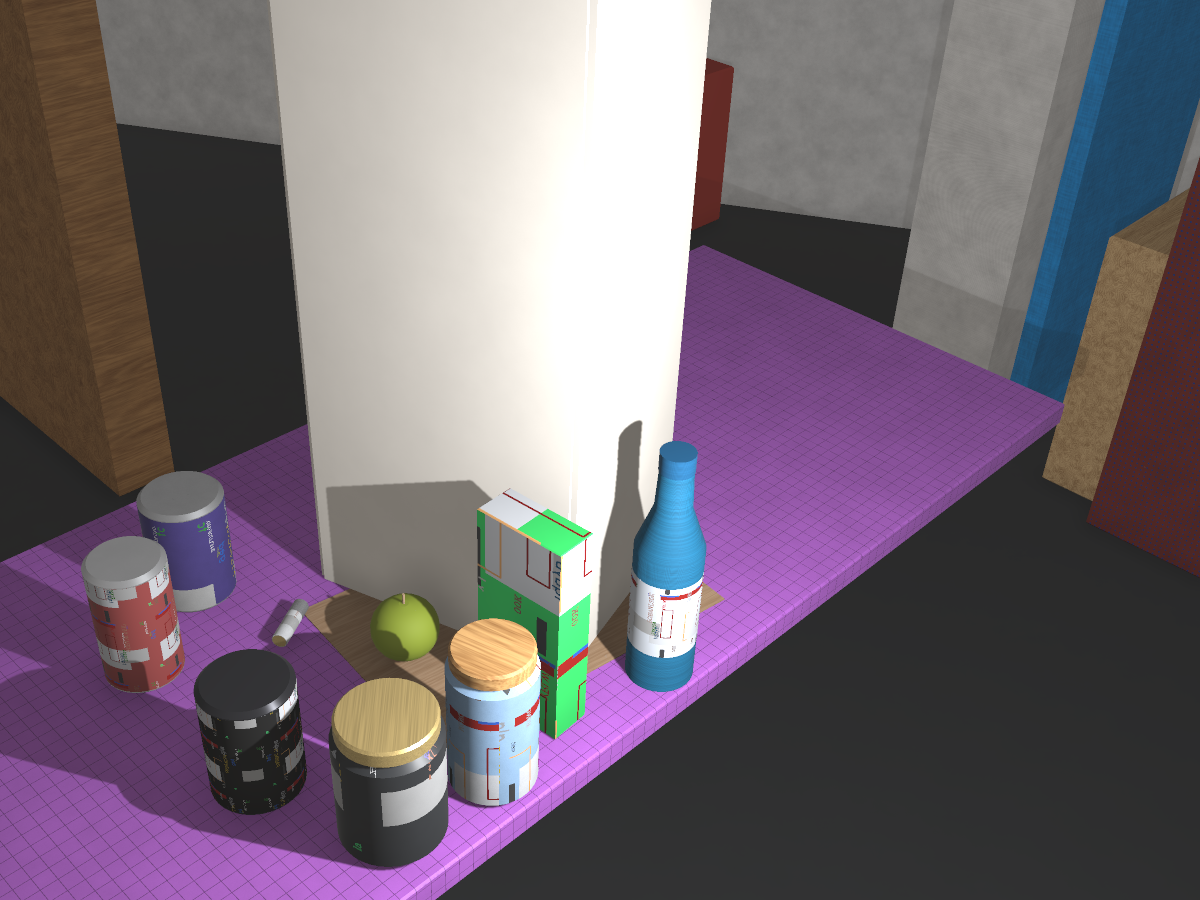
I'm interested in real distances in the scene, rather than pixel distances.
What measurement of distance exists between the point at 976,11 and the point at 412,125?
186.3 centimetres

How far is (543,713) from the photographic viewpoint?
110.6 centimetres

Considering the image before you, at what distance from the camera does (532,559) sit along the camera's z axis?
3.366 ft

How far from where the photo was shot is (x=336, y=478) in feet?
3.895

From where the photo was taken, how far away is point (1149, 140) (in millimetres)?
2539

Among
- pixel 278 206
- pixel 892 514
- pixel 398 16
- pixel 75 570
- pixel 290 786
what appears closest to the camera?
pixel 398 16

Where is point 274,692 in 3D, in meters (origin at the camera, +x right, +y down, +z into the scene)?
(-0.239, 0.178, 0.992)

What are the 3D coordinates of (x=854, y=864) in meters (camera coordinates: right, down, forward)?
(0.349, 0.568, 1.854)

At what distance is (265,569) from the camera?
4.183 ft

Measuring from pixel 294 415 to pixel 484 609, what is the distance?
1.701 meters

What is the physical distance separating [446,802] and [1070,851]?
1.206 m

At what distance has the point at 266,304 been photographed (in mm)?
3073

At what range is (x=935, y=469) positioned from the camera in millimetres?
1458

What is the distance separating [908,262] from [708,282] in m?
1.178

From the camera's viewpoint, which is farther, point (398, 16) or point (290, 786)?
point (290, 786)

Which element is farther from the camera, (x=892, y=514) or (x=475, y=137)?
(x=892, y=514)

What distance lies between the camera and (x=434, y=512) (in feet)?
3.778

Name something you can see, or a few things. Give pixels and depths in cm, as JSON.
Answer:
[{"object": "can", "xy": [134, 613], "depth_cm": 108.4}, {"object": "box", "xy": [540, 594], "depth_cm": 103.9}]
